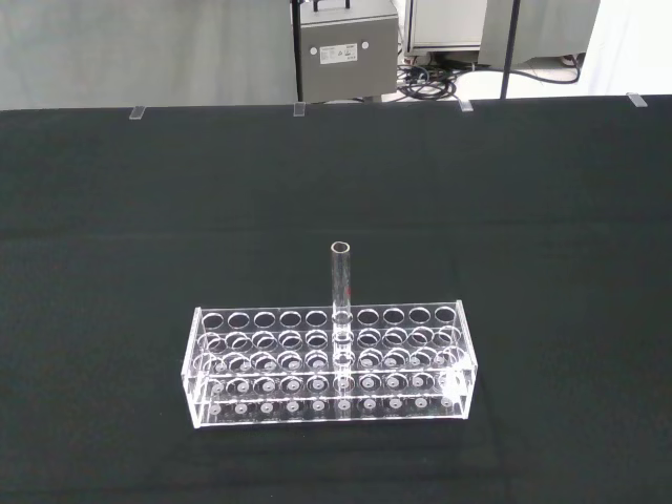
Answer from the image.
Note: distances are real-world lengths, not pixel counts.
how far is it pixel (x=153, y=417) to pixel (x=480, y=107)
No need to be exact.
72 cm
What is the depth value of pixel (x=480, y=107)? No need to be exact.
105 cm
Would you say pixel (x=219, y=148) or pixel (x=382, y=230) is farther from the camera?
pixel (x=219, y=148)
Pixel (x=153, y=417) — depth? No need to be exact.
59 cm
